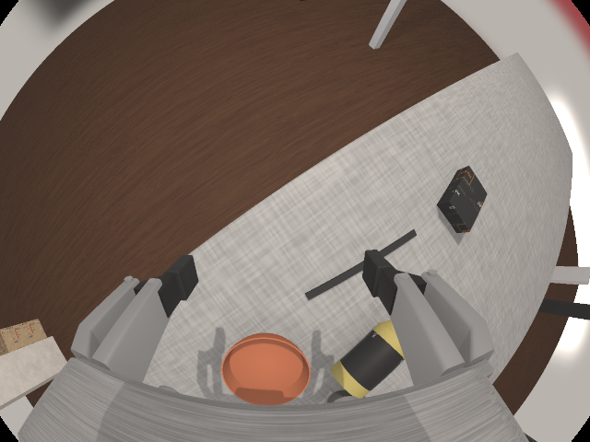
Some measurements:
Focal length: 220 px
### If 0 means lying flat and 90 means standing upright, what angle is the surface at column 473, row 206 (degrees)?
0

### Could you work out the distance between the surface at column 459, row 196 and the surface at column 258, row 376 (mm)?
344

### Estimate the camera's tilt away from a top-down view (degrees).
8

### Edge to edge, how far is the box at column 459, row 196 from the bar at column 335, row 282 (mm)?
56

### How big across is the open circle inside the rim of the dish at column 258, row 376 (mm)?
94

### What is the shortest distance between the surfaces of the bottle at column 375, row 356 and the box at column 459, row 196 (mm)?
139

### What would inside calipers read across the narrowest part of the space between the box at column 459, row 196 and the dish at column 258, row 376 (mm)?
255

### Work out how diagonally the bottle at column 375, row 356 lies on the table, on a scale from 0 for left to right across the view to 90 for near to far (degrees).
43

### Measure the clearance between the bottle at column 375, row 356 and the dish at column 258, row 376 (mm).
24

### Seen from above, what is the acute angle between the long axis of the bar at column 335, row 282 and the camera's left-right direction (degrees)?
27

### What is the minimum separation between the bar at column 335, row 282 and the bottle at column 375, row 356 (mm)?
66

